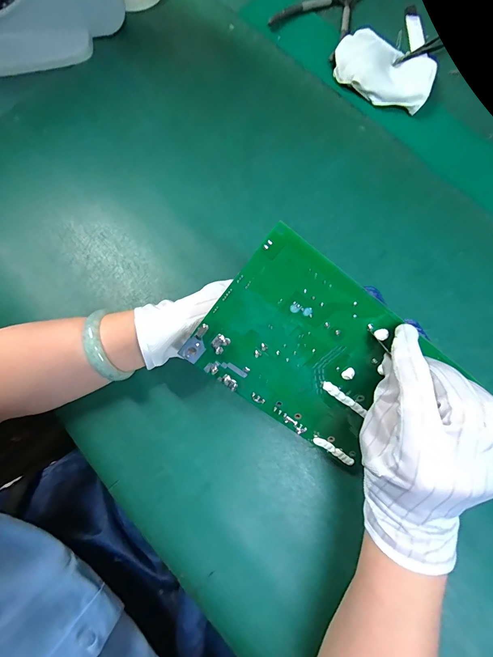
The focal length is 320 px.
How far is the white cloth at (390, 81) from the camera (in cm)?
42.4
